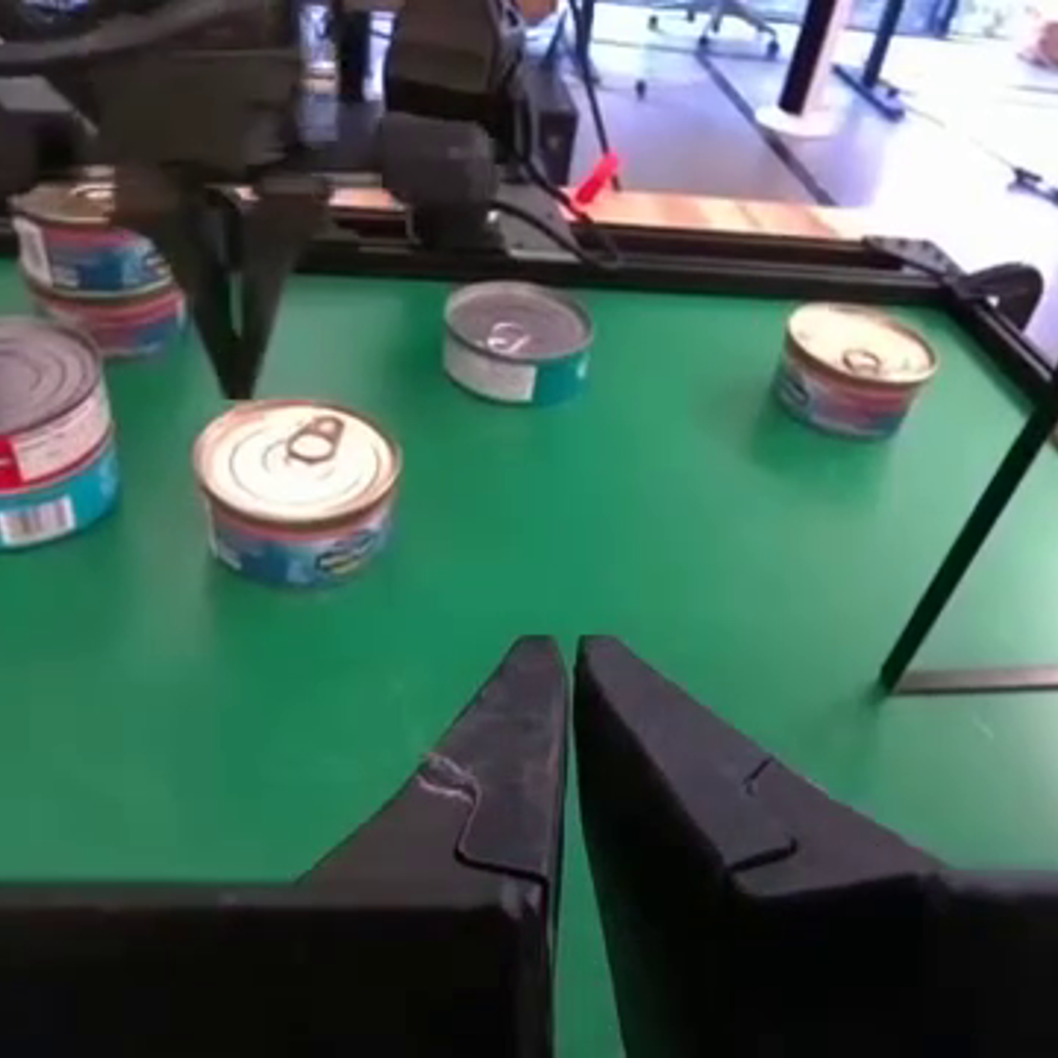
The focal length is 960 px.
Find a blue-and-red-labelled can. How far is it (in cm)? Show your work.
Position in the image: (856, 371)
Endpoints: (783, 355), (917, 388)
Size in pixels = √((917 - 783)² + (388 - 355)²) = 138 px
Real size ≈ 7.4 cm
Depth = focal length × real size / size in pixels = 960 × 7.4 / 138 = 51.5 cm
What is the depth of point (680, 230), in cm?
71.6
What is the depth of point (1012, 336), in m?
0.647
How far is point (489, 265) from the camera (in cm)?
63.8
